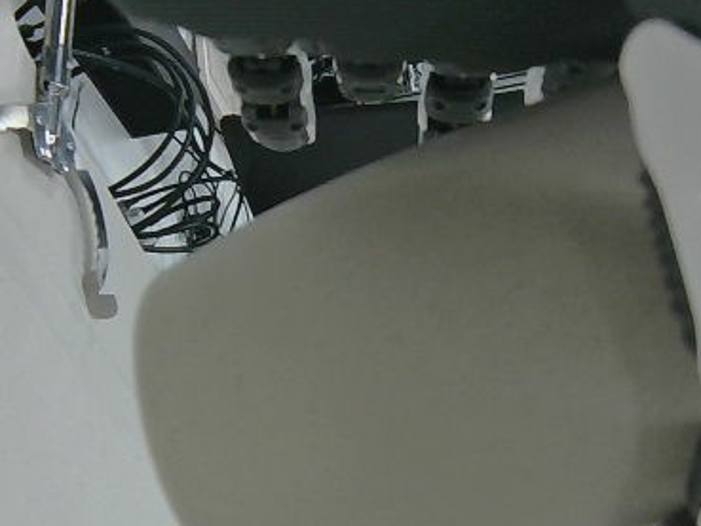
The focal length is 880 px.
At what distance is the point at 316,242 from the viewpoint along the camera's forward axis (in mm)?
122

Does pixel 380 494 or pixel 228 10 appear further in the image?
pixel 380 494

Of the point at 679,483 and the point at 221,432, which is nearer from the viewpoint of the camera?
the point at 679,483

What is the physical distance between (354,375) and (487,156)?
0.112 ft

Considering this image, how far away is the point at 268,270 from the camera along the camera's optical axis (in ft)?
0.410

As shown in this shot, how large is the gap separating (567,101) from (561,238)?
0.020 meters

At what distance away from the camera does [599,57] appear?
0.316 ft

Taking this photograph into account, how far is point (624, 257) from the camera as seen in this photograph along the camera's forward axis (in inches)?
4.21

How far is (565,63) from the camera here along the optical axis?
10.3 cm

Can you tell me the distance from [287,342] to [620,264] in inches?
1.79

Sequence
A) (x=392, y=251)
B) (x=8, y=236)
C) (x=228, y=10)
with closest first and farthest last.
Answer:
(x=228, y=10) → (x=392, y=251) → (x=8, y=236)

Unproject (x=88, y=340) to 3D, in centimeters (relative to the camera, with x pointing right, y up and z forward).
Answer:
(-19.1, -5.7, 64.5)

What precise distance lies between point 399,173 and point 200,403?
0.044 meters

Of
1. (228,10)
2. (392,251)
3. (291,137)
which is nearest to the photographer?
(228,10)

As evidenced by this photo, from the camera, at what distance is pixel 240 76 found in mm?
178

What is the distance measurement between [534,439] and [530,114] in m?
0.043

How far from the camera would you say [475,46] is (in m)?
0.096

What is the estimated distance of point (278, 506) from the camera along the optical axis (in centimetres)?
12.3

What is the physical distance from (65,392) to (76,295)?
0.233ft

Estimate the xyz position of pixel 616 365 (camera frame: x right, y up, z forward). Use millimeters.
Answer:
(32, -12, 105)

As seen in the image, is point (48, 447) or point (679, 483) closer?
point (679, 483)

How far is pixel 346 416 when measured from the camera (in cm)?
11.7

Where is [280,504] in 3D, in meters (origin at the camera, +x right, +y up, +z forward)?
(-0.010, -0.034, 0.123)
